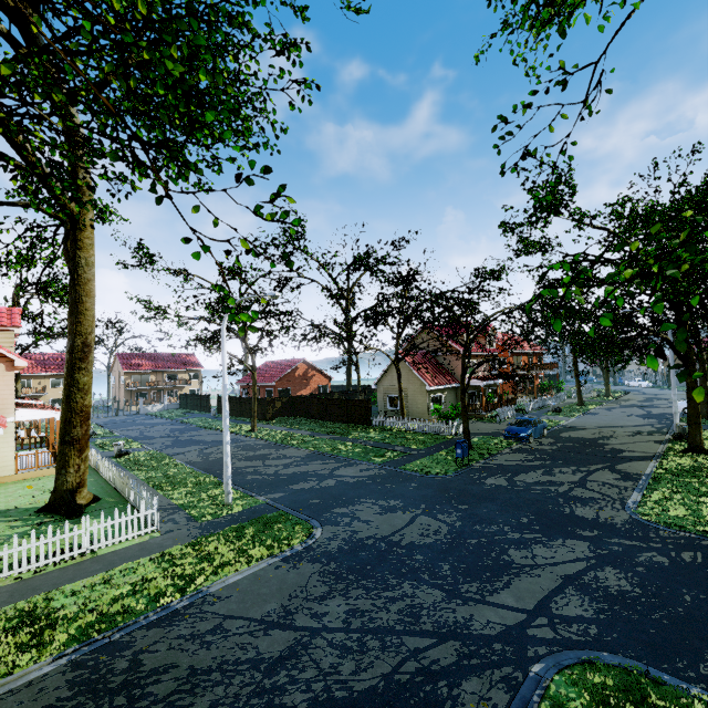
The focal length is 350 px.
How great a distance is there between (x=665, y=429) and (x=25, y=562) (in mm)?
35809

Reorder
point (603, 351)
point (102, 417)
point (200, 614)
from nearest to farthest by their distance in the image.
point (200, 614) < point (603, 351) < point (102, 417)

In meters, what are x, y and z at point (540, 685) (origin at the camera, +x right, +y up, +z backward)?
(3.12, -5.54, -5.92)

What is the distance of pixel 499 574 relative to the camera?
908cm

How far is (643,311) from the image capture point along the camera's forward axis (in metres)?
5.65

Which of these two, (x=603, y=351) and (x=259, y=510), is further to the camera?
(x=603, y=351)

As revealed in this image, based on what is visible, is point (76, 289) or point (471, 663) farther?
point (76, 289)

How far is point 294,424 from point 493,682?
98.4ft

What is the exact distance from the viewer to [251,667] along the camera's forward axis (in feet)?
21.5

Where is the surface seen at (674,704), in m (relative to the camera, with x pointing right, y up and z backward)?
(4.99, -5.46, -5.52)

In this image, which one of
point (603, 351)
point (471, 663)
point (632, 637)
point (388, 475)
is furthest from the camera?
point (603, 351)

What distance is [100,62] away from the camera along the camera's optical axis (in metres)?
11.4

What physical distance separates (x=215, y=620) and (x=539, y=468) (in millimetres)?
15969

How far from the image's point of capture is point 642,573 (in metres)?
8.88

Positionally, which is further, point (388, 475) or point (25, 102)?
point (388, 475)

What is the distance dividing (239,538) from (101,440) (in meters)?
25.9

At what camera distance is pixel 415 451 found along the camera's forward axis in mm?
22156

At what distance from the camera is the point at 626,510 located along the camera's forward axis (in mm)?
12539

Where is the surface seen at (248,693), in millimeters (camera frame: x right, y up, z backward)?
(-1800, -5777, -6031)

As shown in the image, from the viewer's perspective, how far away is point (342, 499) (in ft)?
48.5

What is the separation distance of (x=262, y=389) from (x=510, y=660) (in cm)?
4698

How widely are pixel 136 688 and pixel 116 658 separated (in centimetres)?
106

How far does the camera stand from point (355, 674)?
632 cm
